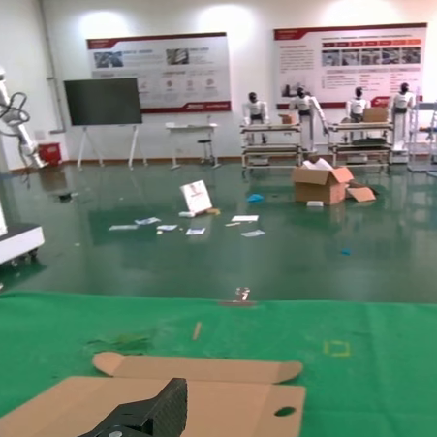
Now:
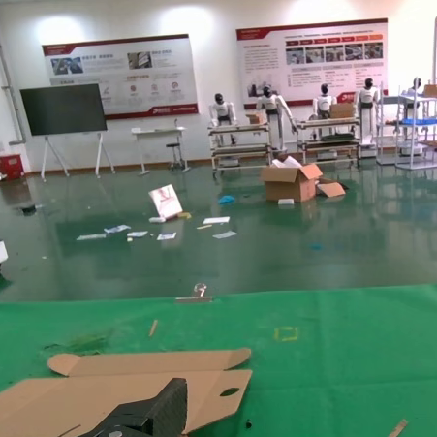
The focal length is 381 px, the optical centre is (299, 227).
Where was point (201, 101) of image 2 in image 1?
[234, 99]
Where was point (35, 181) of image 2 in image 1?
[71, 170]
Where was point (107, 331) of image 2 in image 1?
[149, 331]
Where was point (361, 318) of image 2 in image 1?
[416, 337]
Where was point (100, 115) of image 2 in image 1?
[136, 109]
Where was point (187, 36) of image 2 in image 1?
[225, 34]
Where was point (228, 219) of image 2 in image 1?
[256, 218]
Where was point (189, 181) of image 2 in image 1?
[218, 178]
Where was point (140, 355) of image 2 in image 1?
[184, 359]
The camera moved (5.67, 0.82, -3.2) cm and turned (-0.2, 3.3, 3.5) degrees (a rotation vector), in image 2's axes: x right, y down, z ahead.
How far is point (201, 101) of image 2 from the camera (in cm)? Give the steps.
Same point in image 1: (234, 99)
Lens distortion: small
Without the rotation = (234, 99) rotated by (0.2, -3.3, -3.5) degrees = (203, 101)
Parallax in x = 203 − 201 = 2 px, too small to triangulate
Depth by eye ≈ 685.4 cm
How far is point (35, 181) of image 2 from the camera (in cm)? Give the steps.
Same point in image 1: (71, 170)
Lens distortion: small
Without the rotation = (71, 170) rotated by (0.2, -3.3, -3.5) degrees = (37, 182)
Parallax in x = 37 − 35 = 2 px, too small to triangulate
Depth by eye ≈ 669.6 cm
